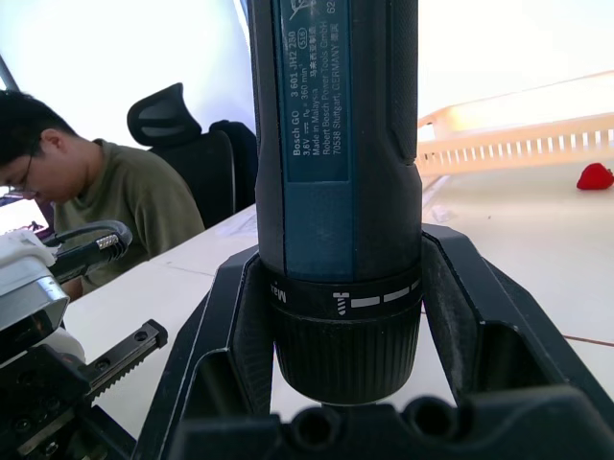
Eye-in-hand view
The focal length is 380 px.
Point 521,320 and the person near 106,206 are 101 cm apart.
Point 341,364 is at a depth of 8 cm.
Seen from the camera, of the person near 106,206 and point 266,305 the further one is the person near 106,206.
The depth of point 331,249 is 7 cm.
